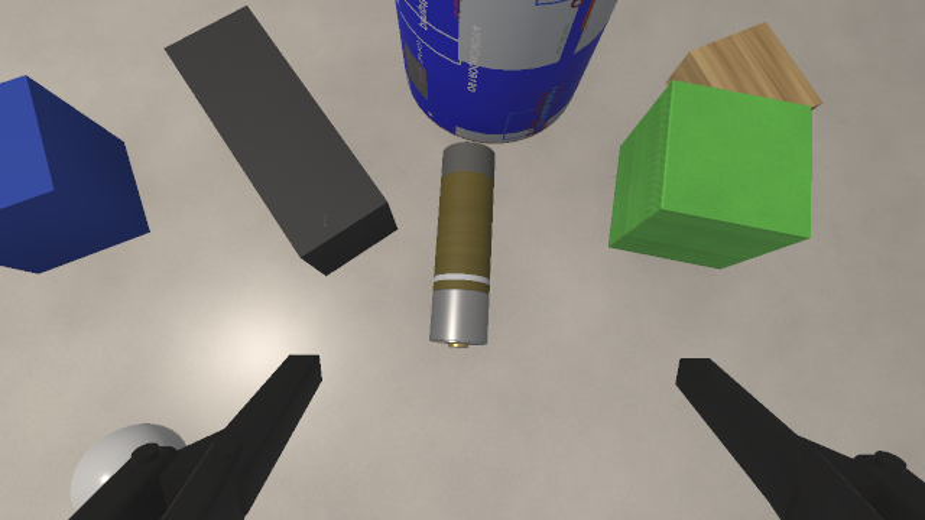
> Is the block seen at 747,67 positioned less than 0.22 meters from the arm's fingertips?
yes
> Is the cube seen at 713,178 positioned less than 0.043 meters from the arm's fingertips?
no
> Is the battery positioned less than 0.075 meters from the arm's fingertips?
yes
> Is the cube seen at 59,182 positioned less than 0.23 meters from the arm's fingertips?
yes
